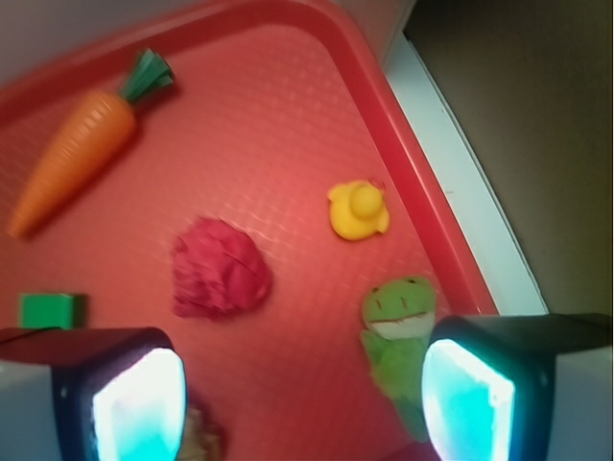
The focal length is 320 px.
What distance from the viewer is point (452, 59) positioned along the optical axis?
17.9cm

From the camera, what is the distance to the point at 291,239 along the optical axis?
6.90 inches

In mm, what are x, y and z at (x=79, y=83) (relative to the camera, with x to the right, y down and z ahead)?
(-128, -92, 180)

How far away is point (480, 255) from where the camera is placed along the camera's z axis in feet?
0.607

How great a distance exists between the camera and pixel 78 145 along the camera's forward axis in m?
0.159

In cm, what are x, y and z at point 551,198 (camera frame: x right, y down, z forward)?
(13.3, -1.9, 15.3)

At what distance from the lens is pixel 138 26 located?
6.95 inches

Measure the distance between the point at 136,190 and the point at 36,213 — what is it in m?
0.053

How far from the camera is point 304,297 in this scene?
0.171 metres

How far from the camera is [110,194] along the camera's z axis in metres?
0.175

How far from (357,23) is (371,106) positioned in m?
0.053

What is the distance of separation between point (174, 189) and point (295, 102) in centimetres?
8.9

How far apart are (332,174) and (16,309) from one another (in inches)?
7.60

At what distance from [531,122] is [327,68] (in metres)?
0.118

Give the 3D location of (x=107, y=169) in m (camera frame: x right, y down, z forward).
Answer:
(-0.106, -0.038, 0.177)

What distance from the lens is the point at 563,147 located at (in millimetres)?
136

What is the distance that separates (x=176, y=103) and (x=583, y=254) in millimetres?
236

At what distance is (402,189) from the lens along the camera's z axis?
0.178 metres
